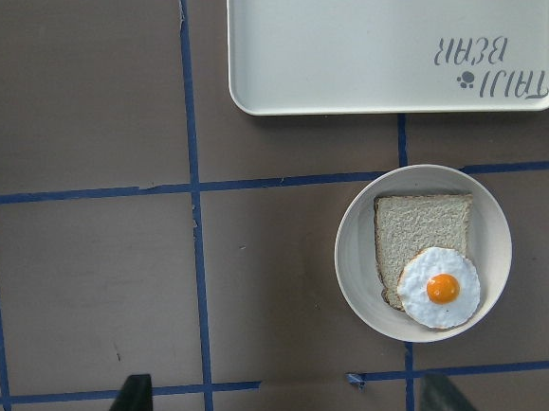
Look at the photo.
Along the tool axis, the fried egg near [438, 285] sits beyond the tool tip by 323 millimeters.
The fried egg near [438, 285] is positioned to the gripper's right.
